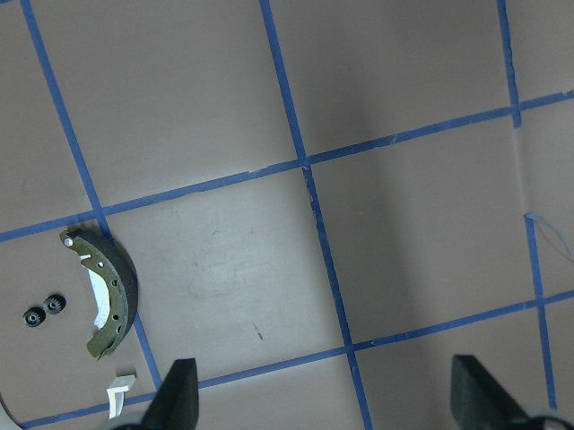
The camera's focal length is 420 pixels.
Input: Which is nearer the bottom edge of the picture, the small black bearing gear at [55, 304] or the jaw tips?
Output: The jaw tips are nearer the bottom of the picture than the small black bearing gear at [55, 304].
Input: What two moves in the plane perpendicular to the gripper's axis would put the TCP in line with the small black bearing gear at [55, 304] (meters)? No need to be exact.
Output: Move 0.29m to the left and 0.08m down.
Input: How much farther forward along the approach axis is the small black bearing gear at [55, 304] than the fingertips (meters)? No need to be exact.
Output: Estimated 0.32m.
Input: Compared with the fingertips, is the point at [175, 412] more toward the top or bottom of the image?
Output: The point at [175, 412] is closer to the bottom edge than the fingertips.
